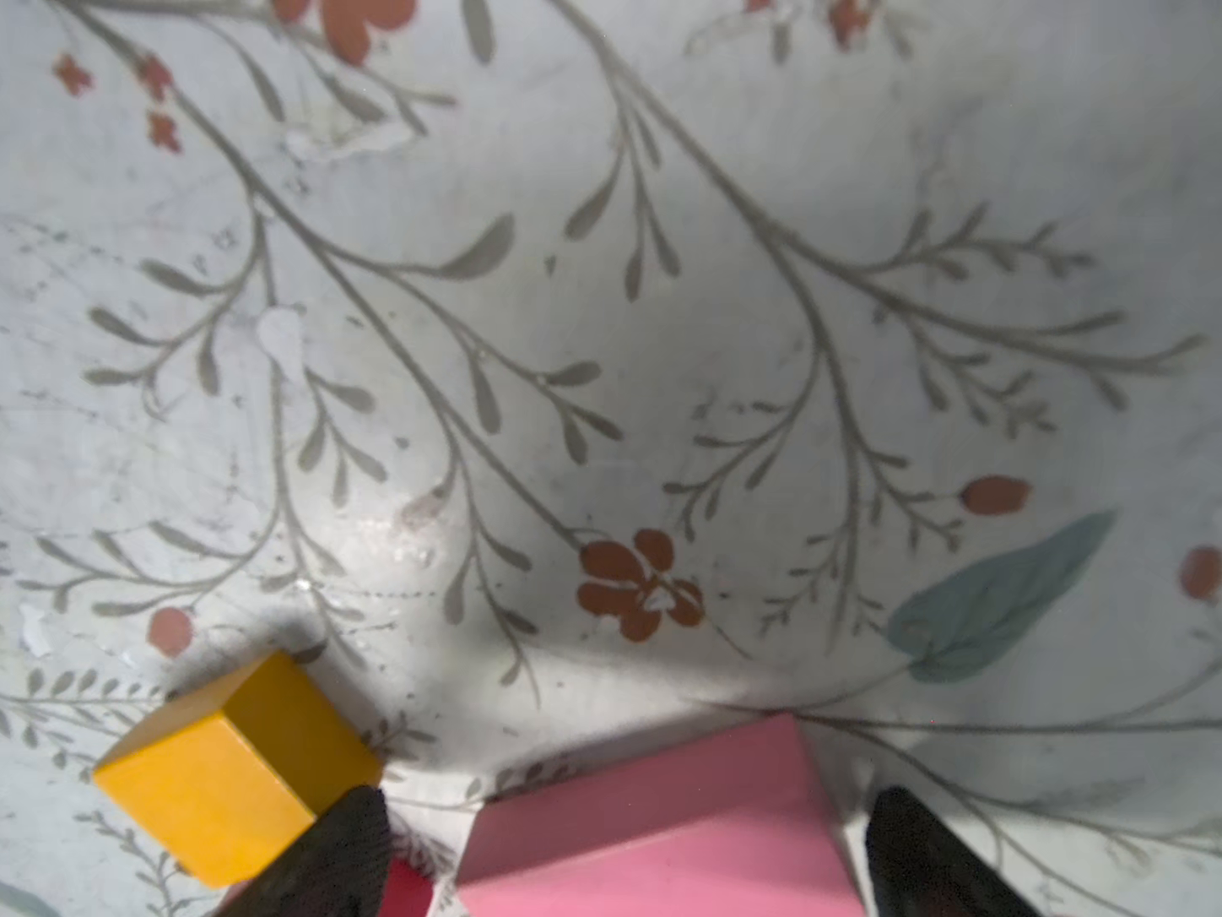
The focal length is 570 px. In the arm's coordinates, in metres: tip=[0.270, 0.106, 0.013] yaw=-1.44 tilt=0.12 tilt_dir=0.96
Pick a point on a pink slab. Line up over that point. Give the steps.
Pink slab: pixel (667, 860)
Spot straight below the gripper: (623, 818)
Gap right in the picture ≈ 0.007 m
Gap up in the picture ≈ 0.003 m
Picture right, in the arm's axes = (cos(yaw), sin(yaw)) = (cos(-1.44), sin(-1.44)) = (0.130, -0.991)
Picture up, in the arm's axes = (-sin(yaw), cos(yaw)) = (0.991, 0.130)
Move = gap right × picture right + gap up × picture up = 0.007 × (0.130, -0.991) + 0.003 × (0.991, 0.130) = (0.004, -0.007) m
Target = tip + move = (0.270, 0.106) + (0.004, -0.007) = (0.274, 0.099) m
Distance to move = √(0.004² + (-0.007)²) = 0.008 m
Lined up already (within 0.02 m)? 0.008 < 0.02, so yes
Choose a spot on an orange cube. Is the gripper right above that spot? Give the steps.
Orange cube: pixel (245, 757)
Spot straight below the gripper: (623, 818)
Gap right in the picture ≈ -0.055 m
Gap up in the picture ≈ 0.016 m
Picture right, in the arm's axes = (cos(yaw), sin(yaw)) = (cos(-1.44), sin(-1.44)) = (0.130, -0.991)
Picture up, in the arm's axes = (-sin(yaw), cos(yaw)) = (0.991, 0.130)
Move = gap right × picture right + gap up × picture up = -0.055 × (0.130, -0.991) + 0.016 × (0.991, 0.130) = (0.009, 0.057) m
Target = tip + move = (0.270, 0.106) + (0.009, 0.057) = (0.279, 0.163) m
Distance to move = √(0.009² + 0.057²) = 0.058 m
Lined up (within 0.02 m)? 0.058 ≥ 0.02, so no
